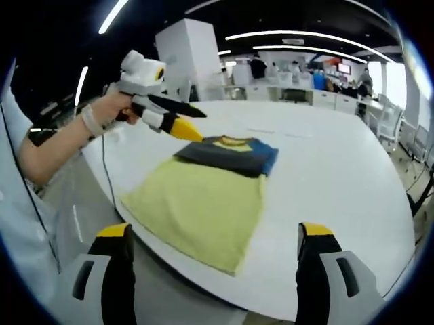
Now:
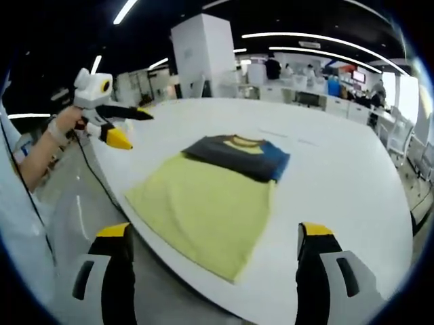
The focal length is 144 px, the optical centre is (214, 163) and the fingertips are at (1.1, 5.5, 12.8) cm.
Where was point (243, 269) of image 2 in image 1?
[241, 261]
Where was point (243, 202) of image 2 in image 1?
[236, 197]
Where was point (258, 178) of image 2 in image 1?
[248, 174]
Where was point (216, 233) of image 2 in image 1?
[212, 229]
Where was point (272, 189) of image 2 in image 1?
[263, 183]
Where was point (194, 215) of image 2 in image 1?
[190, 214]
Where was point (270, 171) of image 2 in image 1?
[260, 166]
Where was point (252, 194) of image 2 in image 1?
[244, 190]
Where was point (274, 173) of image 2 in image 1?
[264, 168]
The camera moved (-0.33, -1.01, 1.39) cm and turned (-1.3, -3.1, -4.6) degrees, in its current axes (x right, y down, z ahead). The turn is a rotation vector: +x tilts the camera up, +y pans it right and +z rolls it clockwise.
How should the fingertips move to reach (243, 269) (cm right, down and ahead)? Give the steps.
In image 1: (241, 261)
Lens distortion: too large to triangulate
Estimated depth: about 18.4 cm
Right of the camera: about 4.7 cm
Down from the camera: about 17.2 cm
From the fingertips = (right, down, depth) - fingertips = (4.7, 17.2, 18.4) - (1.1, 5.5, 12.8) = (3.6, 11.7, 5.6) cm
Would closing now pinch that exact spot? no
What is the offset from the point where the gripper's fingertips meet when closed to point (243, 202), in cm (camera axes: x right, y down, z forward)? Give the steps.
In image 1: (236, 197)
Lens distortion: small
Corrected for the turn = (236, 197) rotated by (1.3, 3.1, 4.6) degrees = (241, 196)
Disparity in y = 196 - 202 = -6 px, too small to triangulate
Estimated depth: about 30.4 cm
Right of the camera: about 6.4 cm
Down from the camera: about 8.5 cm
From the fingertips = (right, down, depth) - fingertips = (6.4, 8.5, 30.4) - (1.1, 5.5, 12.8) = (5.3, 3.0, 17.6) cm
Would closing now pinch that exact spot? no
